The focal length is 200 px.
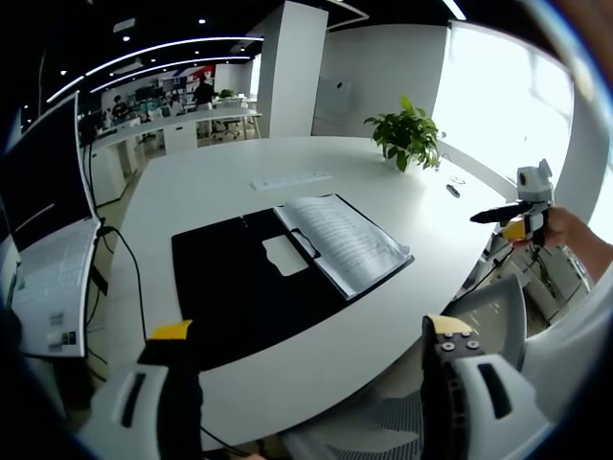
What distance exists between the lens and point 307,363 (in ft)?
0.81

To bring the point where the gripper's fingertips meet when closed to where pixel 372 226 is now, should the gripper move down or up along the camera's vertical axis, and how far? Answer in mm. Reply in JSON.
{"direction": "up", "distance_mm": 69}

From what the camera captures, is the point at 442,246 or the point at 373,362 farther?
the point at 442,246

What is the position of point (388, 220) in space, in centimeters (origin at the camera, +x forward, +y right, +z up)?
(55.4, 22.9, 2.8)

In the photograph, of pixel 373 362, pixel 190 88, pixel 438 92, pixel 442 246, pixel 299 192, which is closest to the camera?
pixel 373 362

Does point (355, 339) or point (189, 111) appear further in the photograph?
point (189, 111)

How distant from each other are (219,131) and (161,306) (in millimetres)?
4697

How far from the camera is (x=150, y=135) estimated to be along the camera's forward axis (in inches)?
139.14

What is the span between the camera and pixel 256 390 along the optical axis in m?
0.20

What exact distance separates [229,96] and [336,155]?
4916 millimetres

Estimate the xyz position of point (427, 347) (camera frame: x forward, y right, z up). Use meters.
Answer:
(0.072, 0.056, -0.055)

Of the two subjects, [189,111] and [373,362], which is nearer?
[373,362]

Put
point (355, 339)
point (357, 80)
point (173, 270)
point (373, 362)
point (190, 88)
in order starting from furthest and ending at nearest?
point (190, 88) > point (357, 80) > point (173, 270) > point (355, 339) > point (373, 362)

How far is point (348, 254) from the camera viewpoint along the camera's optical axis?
0.41m

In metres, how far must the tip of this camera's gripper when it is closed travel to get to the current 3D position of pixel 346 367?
0.20

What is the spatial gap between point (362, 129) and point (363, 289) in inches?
121.45

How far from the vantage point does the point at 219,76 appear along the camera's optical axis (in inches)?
179.83

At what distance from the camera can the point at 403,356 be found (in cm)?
26.7

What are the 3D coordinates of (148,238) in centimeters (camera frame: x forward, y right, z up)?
(38.7, -40.1, -1.9)

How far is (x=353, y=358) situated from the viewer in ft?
0.84

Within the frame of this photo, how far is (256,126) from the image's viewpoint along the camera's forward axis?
284.8 centimetres

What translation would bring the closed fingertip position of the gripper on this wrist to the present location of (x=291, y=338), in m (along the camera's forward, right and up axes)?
(0.161, -0.031, -0.107)

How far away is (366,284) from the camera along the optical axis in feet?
1.18

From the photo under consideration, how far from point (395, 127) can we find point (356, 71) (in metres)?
2.65

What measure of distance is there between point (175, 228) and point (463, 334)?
1.800ft

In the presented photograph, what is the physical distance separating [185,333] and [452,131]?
2739 mm

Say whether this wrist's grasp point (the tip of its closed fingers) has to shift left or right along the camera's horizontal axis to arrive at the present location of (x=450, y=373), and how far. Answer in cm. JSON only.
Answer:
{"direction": "right", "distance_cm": 4.6}
